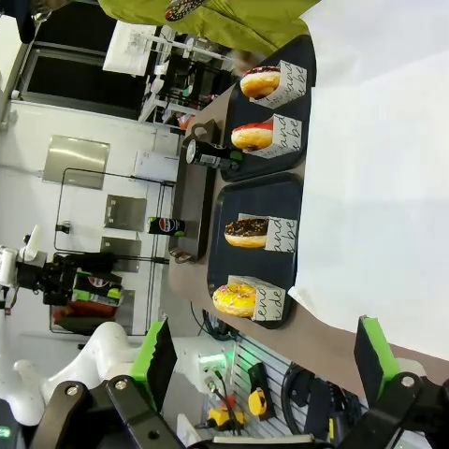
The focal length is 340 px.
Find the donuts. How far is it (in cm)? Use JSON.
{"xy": [237, 299], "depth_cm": 55.0}
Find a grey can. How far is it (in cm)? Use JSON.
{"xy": [209, 157], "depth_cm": 68.3}
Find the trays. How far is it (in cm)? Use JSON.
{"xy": [246, 267], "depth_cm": 66.5}
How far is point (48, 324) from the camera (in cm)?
348.3
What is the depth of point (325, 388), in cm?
61.4
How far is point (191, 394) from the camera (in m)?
2.453
